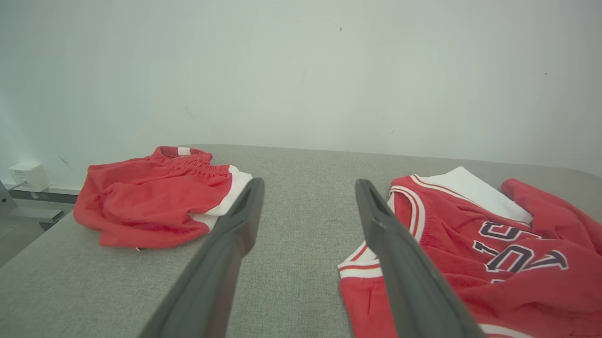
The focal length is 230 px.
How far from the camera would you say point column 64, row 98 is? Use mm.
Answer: Approximately 624 millimeters
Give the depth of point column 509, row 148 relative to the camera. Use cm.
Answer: Approximately 66.3 centimeters
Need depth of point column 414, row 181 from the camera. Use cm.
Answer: Approximately 34.5 centimeters
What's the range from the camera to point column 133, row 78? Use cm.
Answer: Approximately 59.9 centimeters
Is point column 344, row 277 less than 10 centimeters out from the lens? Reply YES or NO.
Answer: NO
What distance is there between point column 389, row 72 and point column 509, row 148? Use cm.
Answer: Approximately 45.2 centimeters
